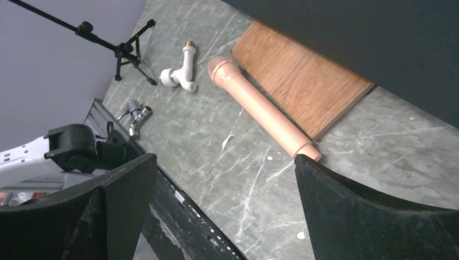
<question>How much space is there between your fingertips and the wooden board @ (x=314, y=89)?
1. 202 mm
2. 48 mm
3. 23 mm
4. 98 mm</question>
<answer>1</answer>
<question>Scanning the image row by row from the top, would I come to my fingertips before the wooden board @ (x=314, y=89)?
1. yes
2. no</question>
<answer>2</answer>
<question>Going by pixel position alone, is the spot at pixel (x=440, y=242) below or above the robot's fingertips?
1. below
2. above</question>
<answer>1</answer>
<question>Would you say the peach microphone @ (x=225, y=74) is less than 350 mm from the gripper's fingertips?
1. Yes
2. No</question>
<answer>1</answer>
